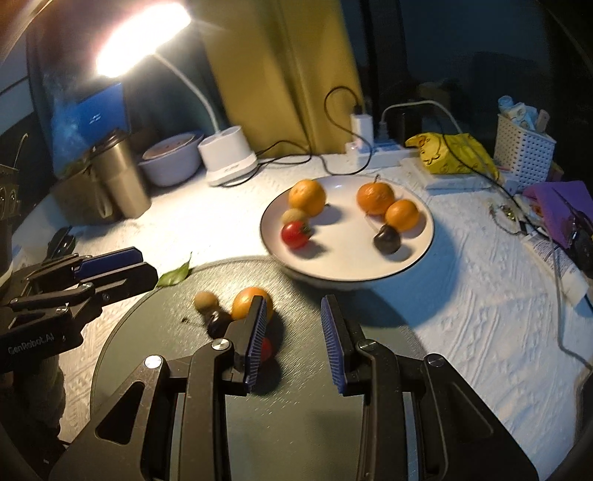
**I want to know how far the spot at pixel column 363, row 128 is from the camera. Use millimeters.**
330mm

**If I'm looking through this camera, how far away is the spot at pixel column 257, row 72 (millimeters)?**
306mm

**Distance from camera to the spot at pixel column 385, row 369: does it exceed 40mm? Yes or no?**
Yes

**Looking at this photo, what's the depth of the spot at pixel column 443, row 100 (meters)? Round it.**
0.38m

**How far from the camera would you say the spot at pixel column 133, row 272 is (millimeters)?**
115mm

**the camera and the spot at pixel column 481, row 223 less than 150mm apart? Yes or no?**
No

